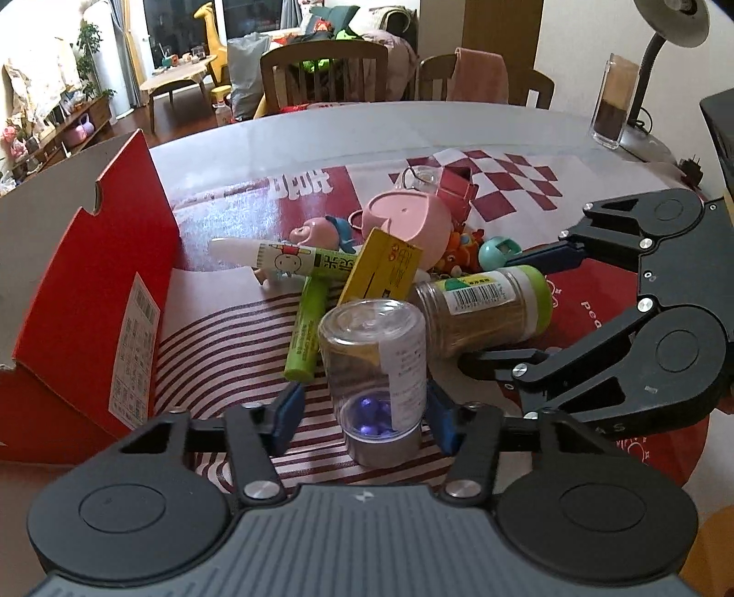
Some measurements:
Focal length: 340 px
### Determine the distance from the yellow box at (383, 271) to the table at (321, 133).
about 31.1 centimetres

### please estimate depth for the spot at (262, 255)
about 18.6 centimetres

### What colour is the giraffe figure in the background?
Yellow

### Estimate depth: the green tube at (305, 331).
about 18.6 centimetres

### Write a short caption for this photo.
A robot gripper reaches toward a clear jar on a table cluttered with small items.

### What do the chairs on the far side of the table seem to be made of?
They seem to be made of wood.

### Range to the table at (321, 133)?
about 39.6 centimetres

